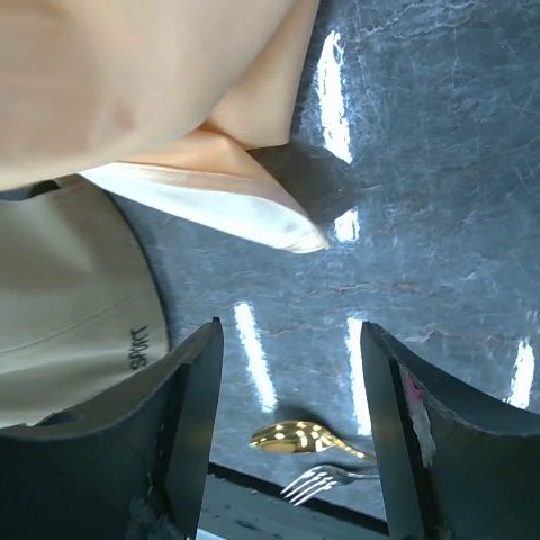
gripper to the silvery fork located at column 320, row 478: go left or go right? Use a full sentence.
Relative to my fingers, the silvery fork located at column 320, row 478 is on my right.
Is the robot's tool lined up with the cloth located at column 145, row 96, allowing 37 millimeters of error?
Nope.
Estimate how far from the lens the cloth located at column 145, row 96 is. Measure in millimetres. Use a full sentence.
The estimated depth of the cloth located at column 145, row 96 from the camera is 140 millimeters.
How far does the hand need to go straight ahead to be even with the silvery fork located at column 320, row 478 (millimetres)? Use a full sentence.
Moving straight along its axis, the tool tip reaches the level of the silvery fork located at column 320, row 478 after 10 millimeters.
Give the straight-line distance between the gold spoon located at column 295, row 435 and the tool tip. Measure in millimetres. Use a full sentence.
The straight-line distance between the gripper tips and the gold spoon located at column 295, row 435 is 156 millimeters.
